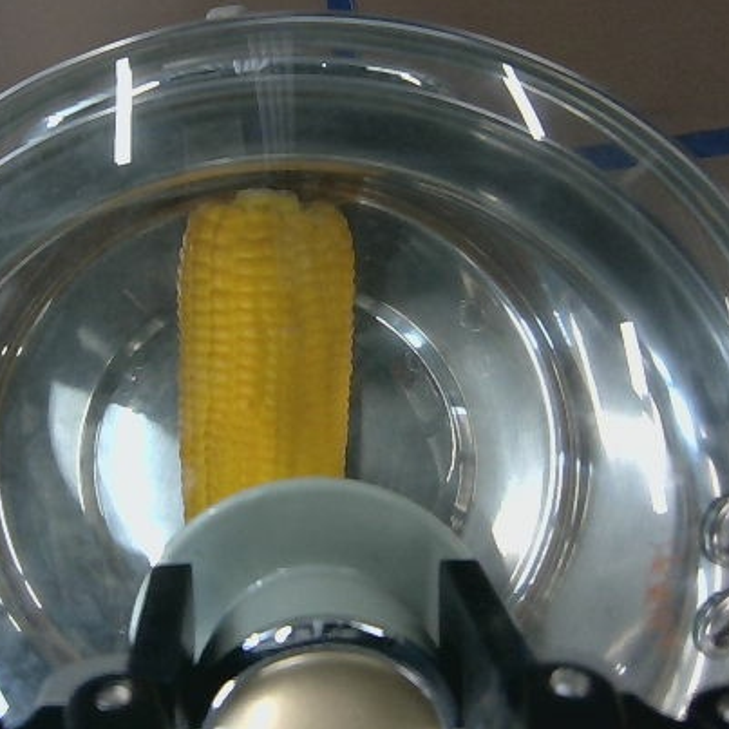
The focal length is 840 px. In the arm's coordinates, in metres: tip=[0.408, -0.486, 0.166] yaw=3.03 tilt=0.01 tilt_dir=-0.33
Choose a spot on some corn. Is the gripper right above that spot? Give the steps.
Corn: pixel (266, 261)
Where the gripper would land: (315, 607)
Gap right in the image ≈ -0.008 m
Gap up in the image ≈ 0.062 m
Image right, in the arm's axes = (cos(yaw), sin(yaw)) = (cos(3.03), sin(3.03)) = (-0.994, 0.111)
Image up, in the arm's axes = (-sin(yaw), cos(yaw)) = (-0.111, -0.994)
Move = gap right · image right + gap up · image up = -0.008 · (-0.994, 0.111) + 0.062 · (-0.111, -0.994) = (0.001, -0.063) m
New position = tip + move = (0.408, -0.486) + (0.001, -0.063) = (0.409, -0.549) m
Length of the move = √(0.001² + (-0.063)²) = 0.063 m
Lined up (within 0.02 m)? 0.063 ≥ 0.02, so no
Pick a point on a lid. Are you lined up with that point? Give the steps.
Lid: pixel (17, 435)
Where the gripper would land: (315, 607)
Gap right in the image ≈ -0.087 m
Gap up in the image ≈ 0.007 m
Image right, in the arm's axes = (cos(yaw), sin(yaw)) = (cos(3.03), sin(3.03)) = (-0.994, 0.111)
Image up, in the arm's axes = (-sin(yaw), cos(yaw)) = (-0.111, -0.994)
Move = gap right · image right + gap up · image up = -0.087 · (-0.994, 0.111) + 0.007 · (-0.111, -0.994) = (0.086, -0.017) m
New position = tip + move = (0.408, -0.486) + (0.086, -0.017) = (0.494, -0.503) m
Length of the move = √(0.086² + (-0.017)²) = 0.088 m
Lined up (within 0.02 m)? 0.088 ≥ 0.02, so no
